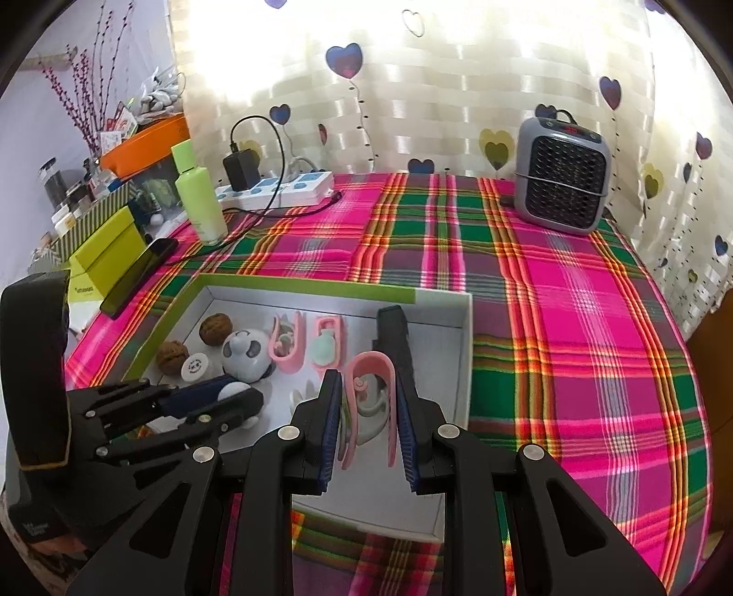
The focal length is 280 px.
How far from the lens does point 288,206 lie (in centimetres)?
38.7

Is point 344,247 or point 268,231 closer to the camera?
point 344,247

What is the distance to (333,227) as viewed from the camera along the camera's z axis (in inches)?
12.74

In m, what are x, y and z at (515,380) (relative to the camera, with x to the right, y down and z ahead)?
(0.100, 0.048, 0.163)

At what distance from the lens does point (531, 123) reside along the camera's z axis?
0.215m

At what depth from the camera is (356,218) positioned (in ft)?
1.093

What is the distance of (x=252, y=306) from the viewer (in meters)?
0.243

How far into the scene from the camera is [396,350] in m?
0.160

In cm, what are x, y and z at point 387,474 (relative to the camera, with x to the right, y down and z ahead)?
(1.3, 9.2, 13.6)

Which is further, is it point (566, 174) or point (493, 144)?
point (493, 144)

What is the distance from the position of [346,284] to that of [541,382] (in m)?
0.152

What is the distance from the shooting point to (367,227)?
315 millimetres

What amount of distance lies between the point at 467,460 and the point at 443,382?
0.108 meters

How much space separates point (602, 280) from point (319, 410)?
29.2 centimetres

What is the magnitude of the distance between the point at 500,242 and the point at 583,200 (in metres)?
0.119

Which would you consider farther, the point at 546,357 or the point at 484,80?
the point at 484,80

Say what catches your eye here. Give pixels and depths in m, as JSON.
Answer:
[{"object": "plaid cloth", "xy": [572, 321], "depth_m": 0.187}, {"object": "black phone", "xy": [139, 274], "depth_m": 0.311}, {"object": "green bottle", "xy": [199, 193], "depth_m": 0.298}, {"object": "pink clip", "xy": [371, 399], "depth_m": 0.122}, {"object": "grey heater", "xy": [563, 183], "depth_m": 0.229}]

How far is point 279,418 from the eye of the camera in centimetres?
16.7
